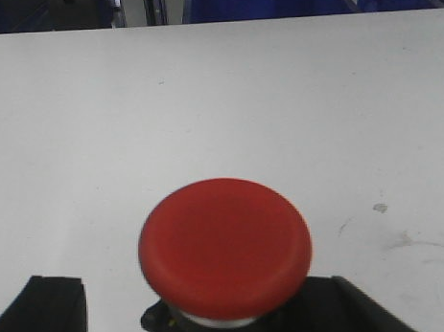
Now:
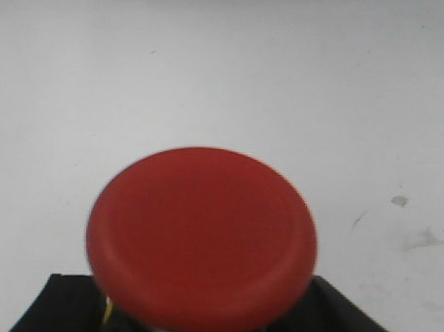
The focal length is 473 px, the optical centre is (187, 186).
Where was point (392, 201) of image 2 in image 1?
[374, 208]
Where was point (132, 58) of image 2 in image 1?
[143, 90]
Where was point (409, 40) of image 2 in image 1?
[389, 63]
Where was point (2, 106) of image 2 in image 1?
[31, 138]
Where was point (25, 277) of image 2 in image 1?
hidden
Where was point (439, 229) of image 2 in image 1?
[414, 231]
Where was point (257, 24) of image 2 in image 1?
[252, 54]
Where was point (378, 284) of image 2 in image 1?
[361, 280]
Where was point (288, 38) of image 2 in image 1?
[280, 66]
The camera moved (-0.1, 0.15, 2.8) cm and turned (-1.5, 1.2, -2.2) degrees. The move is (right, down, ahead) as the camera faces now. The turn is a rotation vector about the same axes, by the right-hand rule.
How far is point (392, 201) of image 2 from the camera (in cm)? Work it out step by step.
Match in image 1: (374, 208)
Lens distortion: small
Corrected for the turn = (374, 208) rotated by (1.5, -1.2, 2.2) degrees = (362, 202)
Shift in x = 362 - 392 = -30 px
Pixels from centre = 362 - 187 = 175 px
Depth = (focal length * move right - pixels from centre * move ahead) / shift = (473 * (-0.1) - 175 * 2.8) / (-30) = (-47.3 - 490) / (-30) = -537.3 / (-30) = 17.9 cm
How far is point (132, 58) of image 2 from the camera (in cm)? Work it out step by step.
Match in image 1: (143, 90)
Lens distortion: small
Corrected for the turn = (143, 90) rotated by (1.5, -1.2, 2.2) degrees = (137, 75)
Shift in y = 75 - 58 = 17 px
Pixels from centre = 75 - 186 = -111 px
Depth = (focal length * move down - pixels from centre * move ahead) / shift = (473 * 0.15 - (-111) * 2.8) / 17 = (70.95 - (-310.8)) / 17 = 381.75 / 17 = 22.5 cm
